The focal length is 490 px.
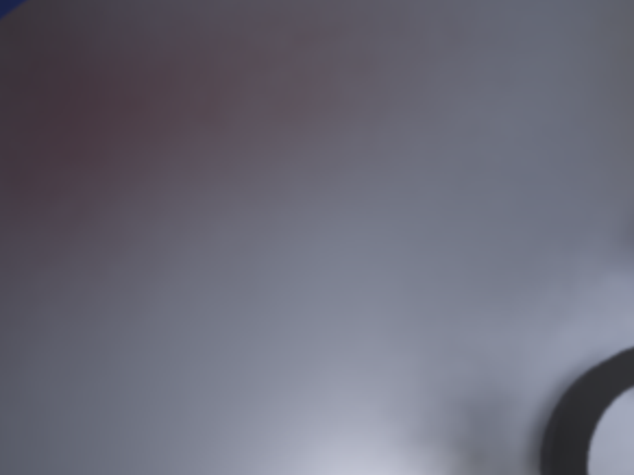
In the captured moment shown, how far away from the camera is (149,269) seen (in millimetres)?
283

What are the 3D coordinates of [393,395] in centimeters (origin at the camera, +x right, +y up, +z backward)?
(3.4, -7.3, -21.7)

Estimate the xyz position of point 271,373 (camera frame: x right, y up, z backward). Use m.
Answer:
(-0.024, -0.066, -0.237)

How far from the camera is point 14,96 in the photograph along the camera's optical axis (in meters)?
0.42

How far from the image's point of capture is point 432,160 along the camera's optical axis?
0.26 meters

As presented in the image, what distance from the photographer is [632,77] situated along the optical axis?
258 millimetres

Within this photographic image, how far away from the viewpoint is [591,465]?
0.583 ft

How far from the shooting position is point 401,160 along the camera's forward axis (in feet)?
0.88

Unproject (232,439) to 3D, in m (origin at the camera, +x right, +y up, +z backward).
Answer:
(-0.047, -0.097, -0.229)

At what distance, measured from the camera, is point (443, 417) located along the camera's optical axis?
0.677 feet

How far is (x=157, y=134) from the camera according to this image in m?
0.33

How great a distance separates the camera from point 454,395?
0.21 metres
